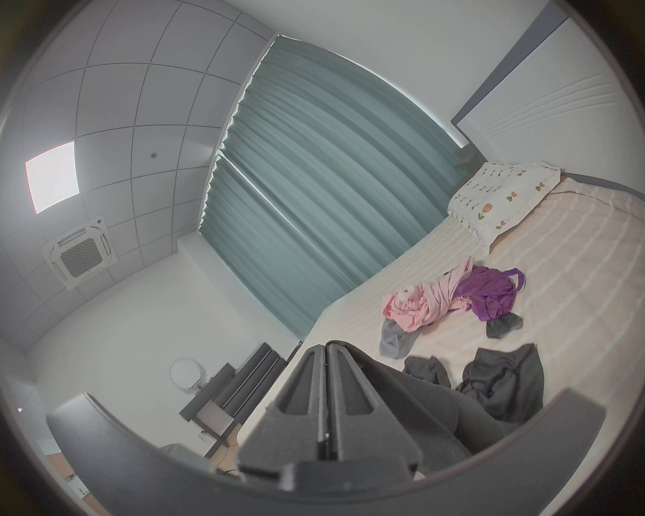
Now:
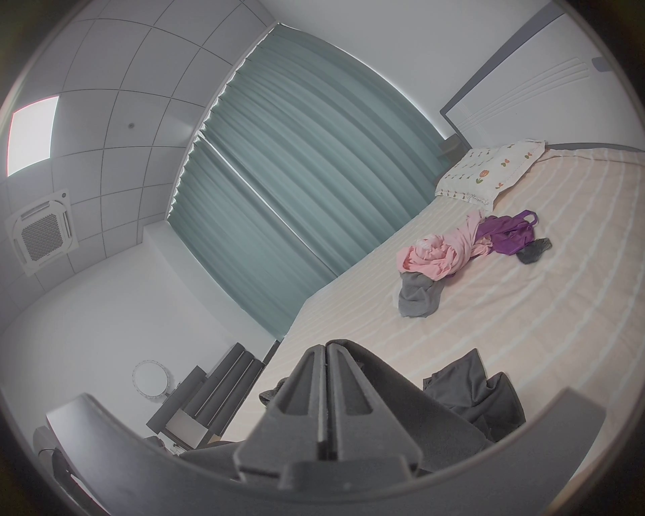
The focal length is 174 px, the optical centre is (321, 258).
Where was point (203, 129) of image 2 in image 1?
[222, 148]
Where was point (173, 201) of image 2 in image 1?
[203, 213]
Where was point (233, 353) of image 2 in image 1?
[260, 351]
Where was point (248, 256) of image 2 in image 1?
[273, 265]
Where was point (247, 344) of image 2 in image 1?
[273, 344]
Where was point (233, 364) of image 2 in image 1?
[260, 361]
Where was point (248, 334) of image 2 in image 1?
[274, 335]
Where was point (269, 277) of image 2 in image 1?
[292, 284]
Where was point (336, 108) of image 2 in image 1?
[345, 122]
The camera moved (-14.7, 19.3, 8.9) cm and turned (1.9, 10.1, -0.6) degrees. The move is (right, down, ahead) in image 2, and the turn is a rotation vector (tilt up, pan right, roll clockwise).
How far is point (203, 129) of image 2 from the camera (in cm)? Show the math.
In image 1: (222, 148)
Lens distortion: too large to triangulate
Depth by eye ≈ 162.5 cm
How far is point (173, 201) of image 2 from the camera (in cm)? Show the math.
In image 1: (203, 213)
Lens distortion: too large to triangulate
Depth by eye ≈ 220.4 cm
